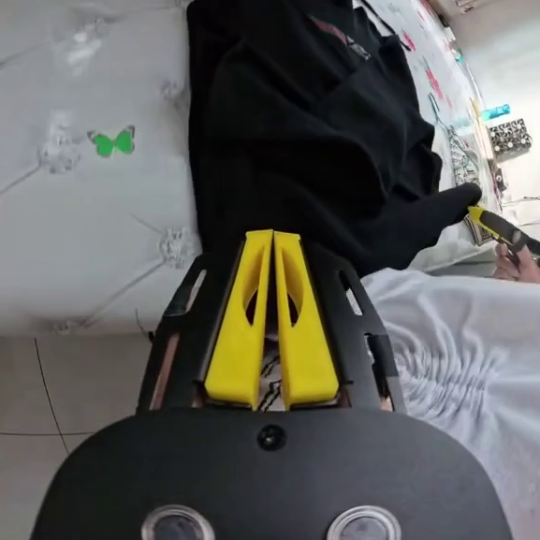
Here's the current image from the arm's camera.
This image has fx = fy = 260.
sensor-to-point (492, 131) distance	127 cm
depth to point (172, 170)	20 cm
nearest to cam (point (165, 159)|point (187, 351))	Point (187, 351)
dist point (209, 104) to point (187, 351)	22 cm
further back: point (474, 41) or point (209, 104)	Point (474, 41)
